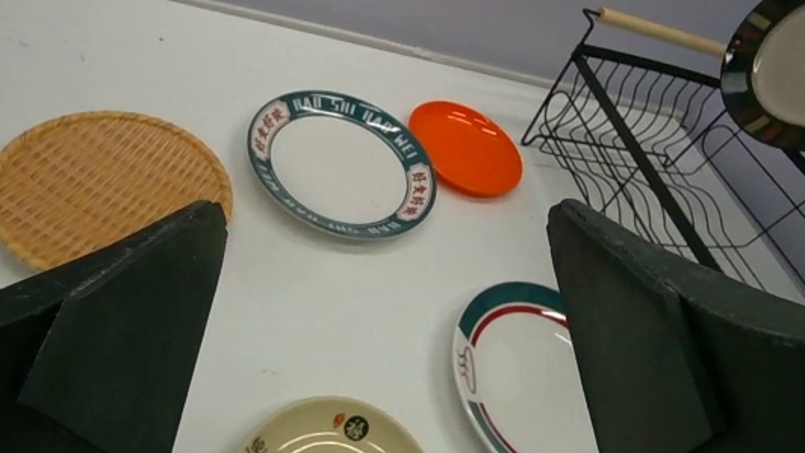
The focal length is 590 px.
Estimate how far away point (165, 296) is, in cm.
11.4
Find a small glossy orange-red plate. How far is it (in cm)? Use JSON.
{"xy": [474, 155], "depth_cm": 71.7}
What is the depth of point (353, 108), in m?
0.67
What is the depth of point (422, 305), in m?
0.53
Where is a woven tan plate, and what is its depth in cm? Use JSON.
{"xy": [88, 178], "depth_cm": 47.3}
